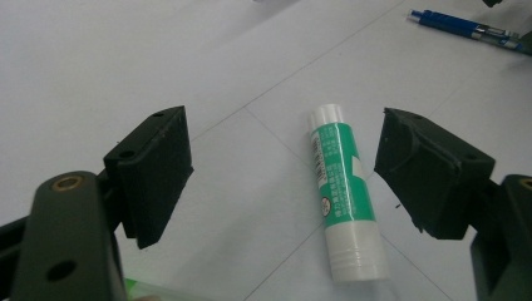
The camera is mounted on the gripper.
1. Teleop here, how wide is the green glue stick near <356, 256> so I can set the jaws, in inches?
My estimate is 0.9 inches.
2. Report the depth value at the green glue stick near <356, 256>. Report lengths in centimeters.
12.0 centimeters from the camera.
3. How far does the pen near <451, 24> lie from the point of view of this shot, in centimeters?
The depth is 23.1 centimeters.
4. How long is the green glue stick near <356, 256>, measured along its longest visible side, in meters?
My estimate is 0.095 meters.
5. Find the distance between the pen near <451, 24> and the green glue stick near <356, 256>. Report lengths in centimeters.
Approximately 22.5 centimeters.
